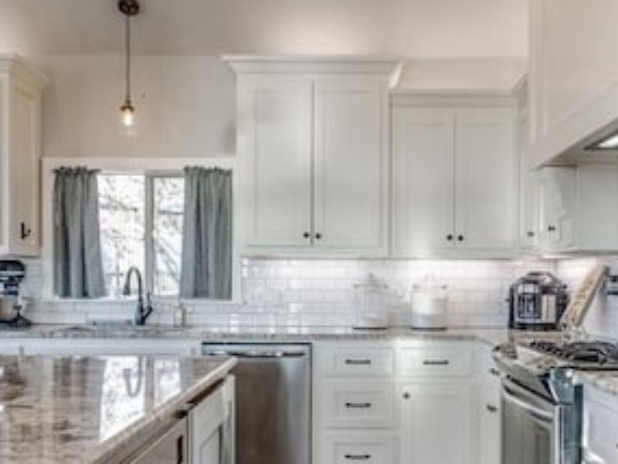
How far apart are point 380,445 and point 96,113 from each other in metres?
2.80

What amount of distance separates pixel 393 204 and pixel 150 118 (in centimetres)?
170

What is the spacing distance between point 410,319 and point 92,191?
220cm

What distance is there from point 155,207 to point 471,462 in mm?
2571

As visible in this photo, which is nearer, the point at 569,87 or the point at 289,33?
the point at 569,87

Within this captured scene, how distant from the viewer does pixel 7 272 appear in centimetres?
470

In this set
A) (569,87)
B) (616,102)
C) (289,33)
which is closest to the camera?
(616,102)

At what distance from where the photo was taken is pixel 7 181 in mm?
4537

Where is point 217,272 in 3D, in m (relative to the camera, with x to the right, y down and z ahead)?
(-0.57, 0.27, 4.77)

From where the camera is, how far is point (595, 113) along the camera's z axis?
231cm

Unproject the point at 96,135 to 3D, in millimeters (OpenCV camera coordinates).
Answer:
(-1366, -606, 4985)

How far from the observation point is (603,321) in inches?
143

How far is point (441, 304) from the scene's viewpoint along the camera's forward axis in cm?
448

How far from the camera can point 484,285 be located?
185 inches

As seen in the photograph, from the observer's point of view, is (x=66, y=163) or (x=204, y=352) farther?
(x=66, y=163)

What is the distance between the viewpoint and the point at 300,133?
14.7 ft

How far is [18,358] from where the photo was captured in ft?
7.95

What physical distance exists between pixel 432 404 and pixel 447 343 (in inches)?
13.8

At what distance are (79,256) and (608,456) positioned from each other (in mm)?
3678

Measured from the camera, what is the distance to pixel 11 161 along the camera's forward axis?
180 inches

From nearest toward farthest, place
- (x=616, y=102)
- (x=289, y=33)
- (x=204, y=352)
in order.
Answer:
(x=616, y=102), (x=204, y=352), (x=289, y=33)

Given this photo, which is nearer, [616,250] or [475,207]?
[616,250]

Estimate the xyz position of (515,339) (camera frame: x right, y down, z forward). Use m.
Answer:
(1.06, 0.55, 3.69)
